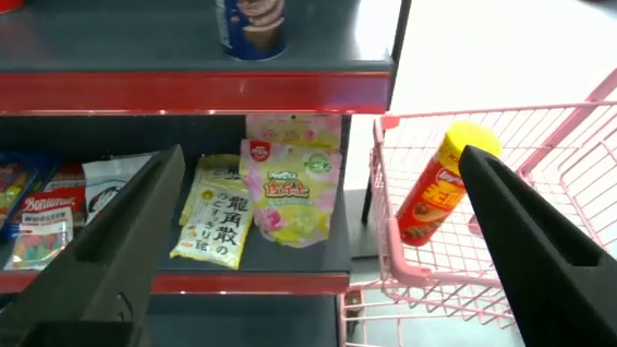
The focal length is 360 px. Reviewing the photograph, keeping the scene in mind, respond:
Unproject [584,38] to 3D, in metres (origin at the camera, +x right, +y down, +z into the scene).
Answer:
(1.939, -0.949, 2.588)

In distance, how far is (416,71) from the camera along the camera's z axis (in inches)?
90.14

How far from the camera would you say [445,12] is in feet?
9.02

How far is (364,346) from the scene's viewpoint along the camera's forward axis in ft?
3.28

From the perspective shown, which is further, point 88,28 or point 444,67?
point 444,67

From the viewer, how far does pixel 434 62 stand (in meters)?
2.35

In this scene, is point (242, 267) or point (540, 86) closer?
point (242, 267)

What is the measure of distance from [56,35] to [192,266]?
0.43m

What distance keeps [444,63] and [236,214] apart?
2102 mm

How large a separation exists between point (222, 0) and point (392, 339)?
1.06m

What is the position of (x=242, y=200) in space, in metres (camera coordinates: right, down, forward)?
(-0.137, 0.055, 0.728)

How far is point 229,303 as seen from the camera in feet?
3.28

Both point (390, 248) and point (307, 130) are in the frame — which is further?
point (307, 130)

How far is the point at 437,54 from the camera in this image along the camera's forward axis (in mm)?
2417

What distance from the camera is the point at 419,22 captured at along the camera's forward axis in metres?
2.65

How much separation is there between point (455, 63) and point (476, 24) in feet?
1.82

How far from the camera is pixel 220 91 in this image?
34.2 cm
